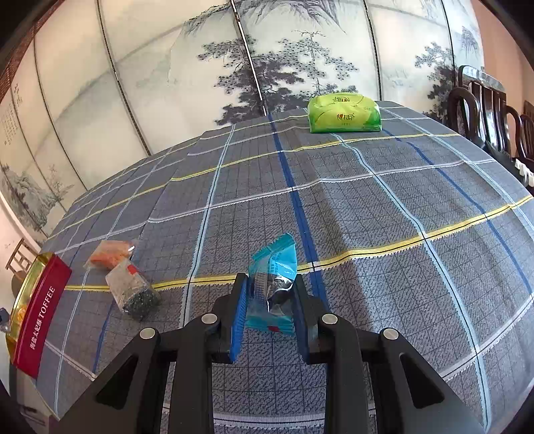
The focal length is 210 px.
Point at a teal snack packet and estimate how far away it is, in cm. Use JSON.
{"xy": [273, 267], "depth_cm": 11.2}
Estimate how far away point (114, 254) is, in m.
0.198
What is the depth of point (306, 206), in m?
0.205
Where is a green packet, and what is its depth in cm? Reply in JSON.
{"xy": [340, 112], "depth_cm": 30.5}
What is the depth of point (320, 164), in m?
0.258
